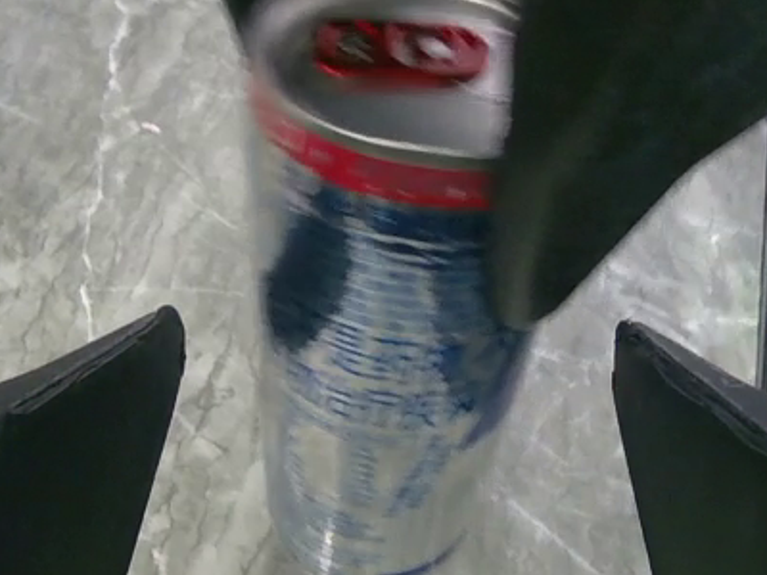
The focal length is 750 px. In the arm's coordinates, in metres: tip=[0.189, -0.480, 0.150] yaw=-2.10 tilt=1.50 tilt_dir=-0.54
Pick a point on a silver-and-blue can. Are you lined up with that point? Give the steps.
Silver-and-blue can: pixel (378, 89)
Where the gripper would land, going straight down: (395, 335)
Error right in the image ≈ -0.007 m
Error up in the image ≈ 0.002 m
Image right, in the arm's axes = (cos(yaw), sin(yaw)) = (cos(-2.10), sin(-2.10)) = (-0.505, -0.863)
Image up, in the arm's axes = (-sin(yaw), cos(yaw)) = (0.863, -0.505)
Move = error right × image right + error up × image up = -0.007 × (-0.505, -0.863) + 0.002 × (0.863, -0.505) = (0.005, 0.005) m
New position = tip + move = (0.189, -0.480) + (0.005, 0.005) = (0.194, -0.475) m
Length of the move = √(0.005² + 0.005²) = 0.007 m
Lined up (within 0.02 m)? 0.007 < 0.02, so yes
